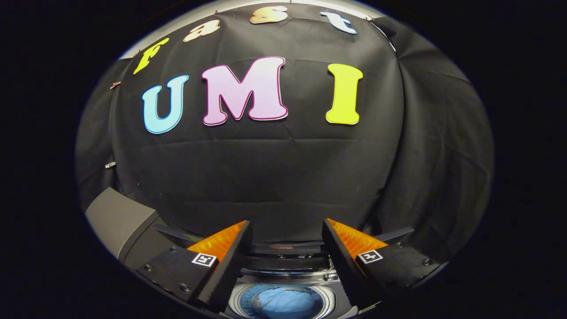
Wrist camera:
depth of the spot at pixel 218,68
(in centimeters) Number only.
41.8
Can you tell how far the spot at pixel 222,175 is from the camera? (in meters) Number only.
0.599
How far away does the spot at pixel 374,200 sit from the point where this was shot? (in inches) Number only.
27.3
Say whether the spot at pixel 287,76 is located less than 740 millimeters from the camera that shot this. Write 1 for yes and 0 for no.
1
